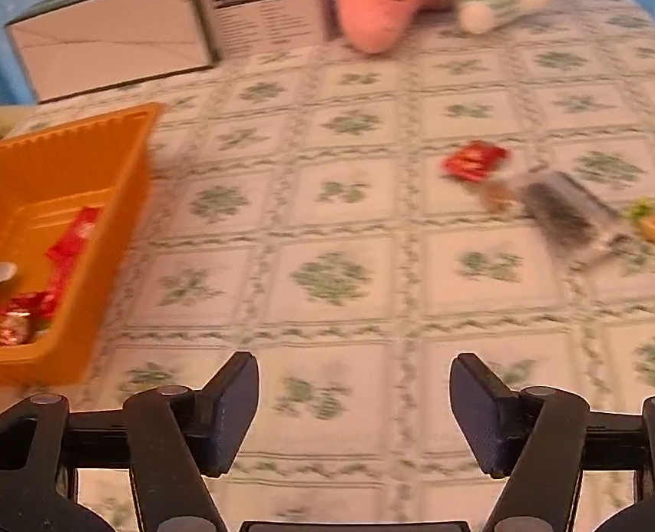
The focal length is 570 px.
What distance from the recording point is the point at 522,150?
0.421 metres

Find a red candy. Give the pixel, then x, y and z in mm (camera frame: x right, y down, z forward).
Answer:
(473, 162), at (107, -75, 407)

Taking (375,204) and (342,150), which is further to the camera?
(342,150)

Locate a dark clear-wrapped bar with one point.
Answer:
(567, 216)

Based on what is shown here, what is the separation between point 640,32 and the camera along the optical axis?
516 millimetres

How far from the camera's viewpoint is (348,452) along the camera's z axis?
28.4 cm

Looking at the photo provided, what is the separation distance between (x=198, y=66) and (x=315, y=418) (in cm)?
49.8

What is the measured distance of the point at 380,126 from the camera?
0.478 m

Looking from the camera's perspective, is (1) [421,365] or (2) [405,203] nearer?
(1) [421,365]

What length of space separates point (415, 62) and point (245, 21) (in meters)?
0.216

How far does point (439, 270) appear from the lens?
1.172 ft

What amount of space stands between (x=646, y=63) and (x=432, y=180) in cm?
26.9

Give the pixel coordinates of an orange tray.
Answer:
[118,235]

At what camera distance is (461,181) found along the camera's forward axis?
0.414 m

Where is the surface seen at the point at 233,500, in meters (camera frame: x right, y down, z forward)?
(-0.049, 0.121, 0.277)

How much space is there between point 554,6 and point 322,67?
301 millimetres

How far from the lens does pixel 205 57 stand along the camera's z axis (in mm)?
643

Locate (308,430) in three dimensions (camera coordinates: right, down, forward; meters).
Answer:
(-0.011, 0.088, 0.298)

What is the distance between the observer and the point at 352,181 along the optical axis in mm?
439

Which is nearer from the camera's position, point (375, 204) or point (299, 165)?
point (375, 204)
